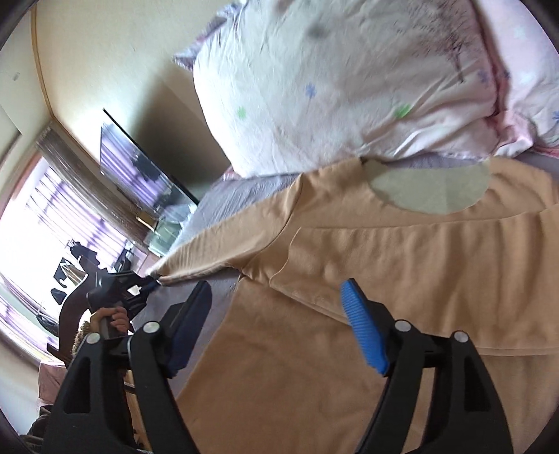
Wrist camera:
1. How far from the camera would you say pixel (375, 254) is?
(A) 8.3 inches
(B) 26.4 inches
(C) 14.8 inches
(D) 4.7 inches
(A) 8.3 inches
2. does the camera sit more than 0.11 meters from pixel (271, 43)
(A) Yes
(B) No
(A) Yes
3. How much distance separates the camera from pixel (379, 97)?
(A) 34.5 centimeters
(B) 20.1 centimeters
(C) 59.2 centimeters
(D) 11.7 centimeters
(B) 20.1 centimeters
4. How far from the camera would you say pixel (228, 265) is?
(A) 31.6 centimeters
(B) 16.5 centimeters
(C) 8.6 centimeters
(A) 31.6 centimeters
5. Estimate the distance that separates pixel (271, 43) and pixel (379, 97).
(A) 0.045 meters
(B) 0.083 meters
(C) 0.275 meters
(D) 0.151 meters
(D) 0.151 meters
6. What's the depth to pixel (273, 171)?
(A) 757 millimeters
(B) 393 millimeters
(B) 393 millimeters
